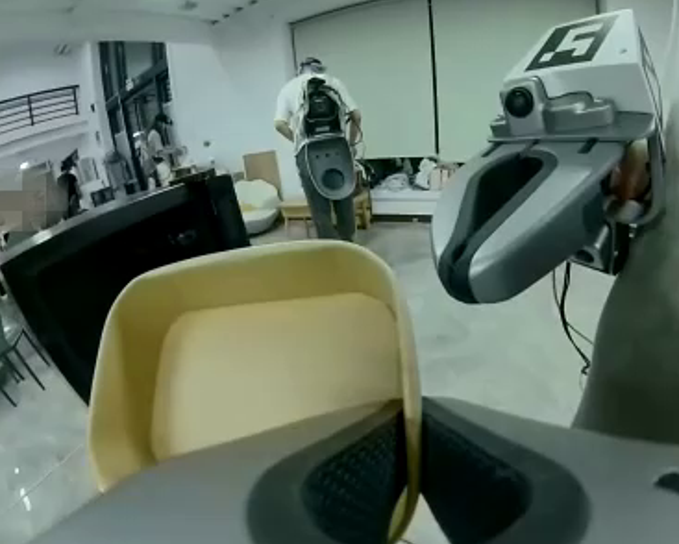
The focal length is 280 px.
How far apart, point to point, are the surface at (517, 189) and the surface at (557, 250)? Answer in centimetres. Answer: 5.9 cm
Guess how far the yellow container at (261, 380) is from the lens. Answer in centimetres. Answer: 14.7 cm
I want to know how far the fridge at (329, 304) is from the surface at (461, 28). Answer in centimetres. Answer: I can't tell, because I don't see any fridge.
